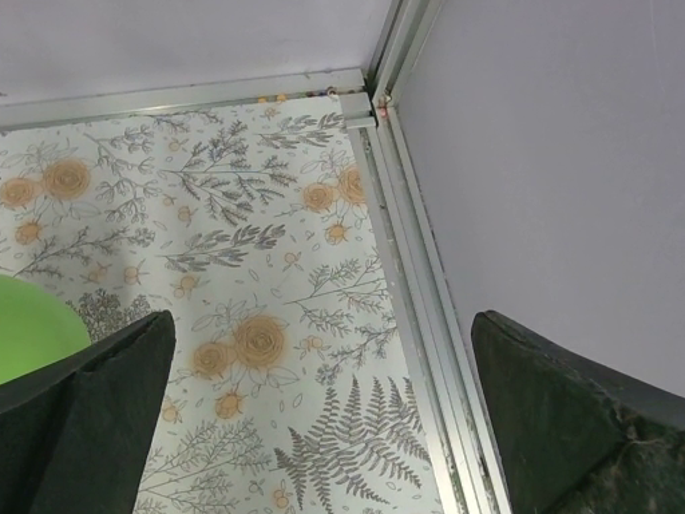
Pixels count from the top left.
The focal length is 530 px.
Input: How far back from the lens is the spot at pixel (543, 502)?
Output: 0.104 metres
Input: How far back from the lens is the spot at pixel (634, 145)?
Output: 0.271 metres
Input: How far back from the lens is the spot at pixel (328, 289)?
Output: 0.456 metres
